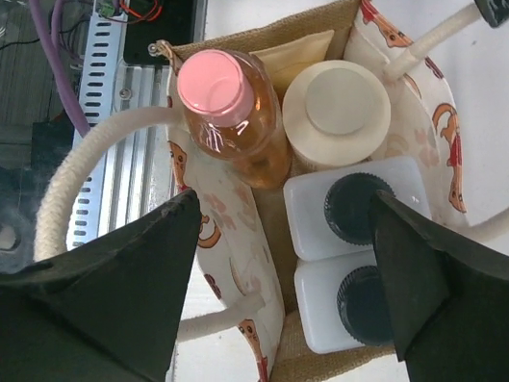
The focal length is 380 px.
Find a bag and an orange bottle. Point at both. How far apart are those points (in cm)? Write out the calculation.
Bag: pixel (244, 252), depth ≈ 25.3 cm
Orange bottle: pixel (225, 90), depth ≈ 16.7 cm
Difference across the image ≈ 9.5 cm
Depth difference = 25.3 - 16.7 = 8.6 cm
Straight-line distance = sqrt(difference across the image^2 + depth difference^2) = sqrt(9.5^2 + 8.6^2) = 12.8 cm
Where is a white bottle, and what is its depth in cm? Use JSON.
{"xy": [337, 108], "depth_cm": 21.3}
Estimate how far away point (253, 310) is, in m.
0.214
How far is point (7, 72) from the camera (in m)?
1.223
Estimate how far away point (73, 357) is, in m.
0.067
